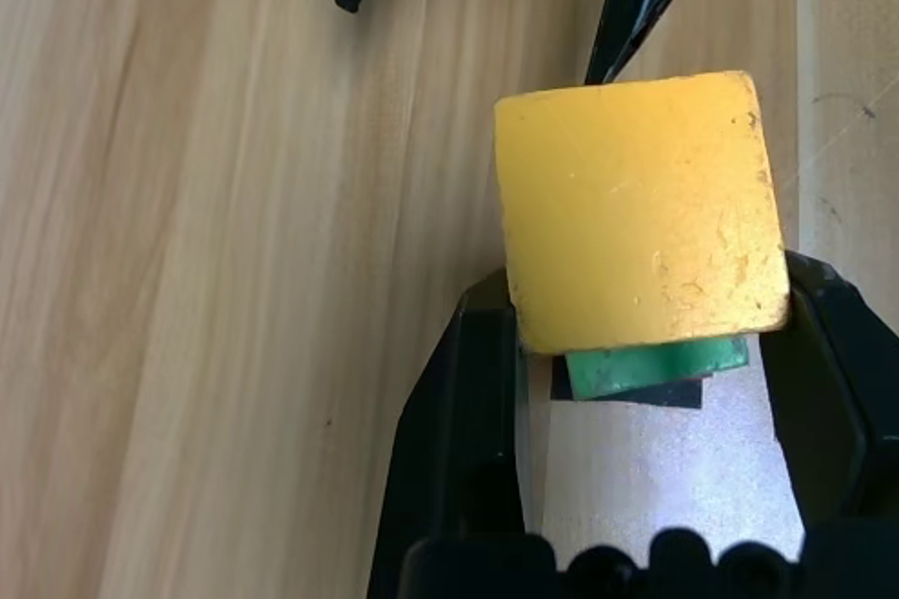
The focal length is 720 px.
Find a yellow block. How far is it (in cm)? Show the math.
Position in the image: (640, 204)
Endpoints: (506, 227), (775, 198)
Size in the image = sqrt((775 - 506)**2 + (227 - 198)**2) = 271 px
Physical size ~ 4.3 cm
Distance = focal length * physical size / size in the image = 720 * 4.3 / 271 = 11.4 cm
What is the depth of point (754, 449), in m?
0.24
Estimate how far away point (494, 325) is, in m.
0.10
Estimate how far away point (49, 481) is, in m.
0.24
